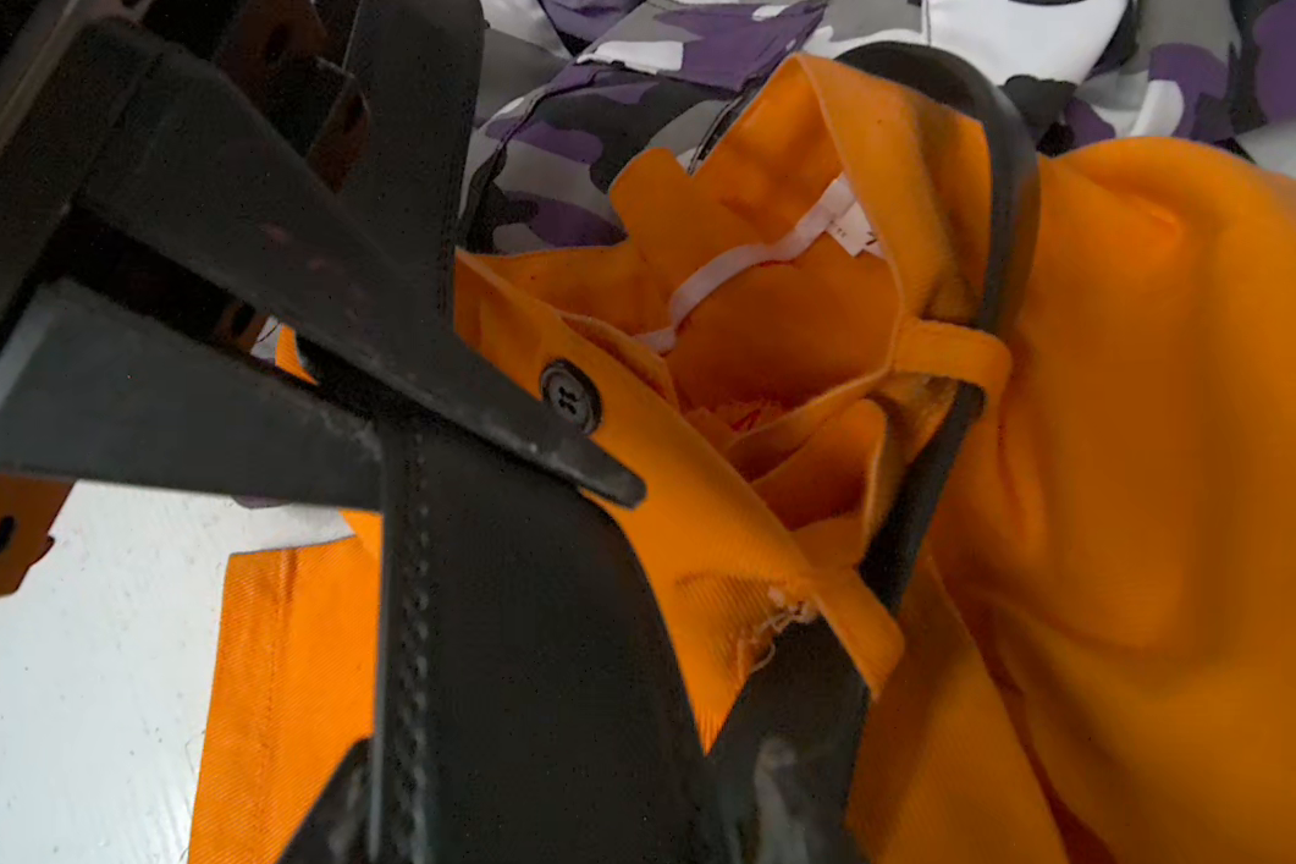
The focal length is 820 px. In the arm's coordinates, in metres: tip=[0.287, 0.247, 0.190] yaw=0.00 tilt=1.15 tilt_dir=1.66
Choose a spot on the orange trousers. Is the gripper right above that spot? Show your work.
Orange trousers: pixel (1184, 539)
Spot straight below the gripper: (576, 783)
Error right in the image ≈ 0.107 m
Error up in the image ≈ 0.050 m
Image right, in the arm's axes = (cos(yaw), sin(yaw)) = (cos(0.00), sin(0.00)) = (1.000, 0.000)
Image up, in the arm's axes = (-sin(yaw), cos(yaw)) = (0.000, 1.000)
Move = error right * image right + error up * image up = 0.107 * (1.000, 0.000) + 0.050 * (0.000, 1.000) = (0.107, 0.050) m
New position = tip + move = (0.287, 0.247) + (0.107, 0.050) = (0.394, 0.297) m
Length of the move = sqrt(0.107^2 + 0.050^2) = 0.118 m
Lined up (within 0.02 m)? 0.118 >= 0.02, so no
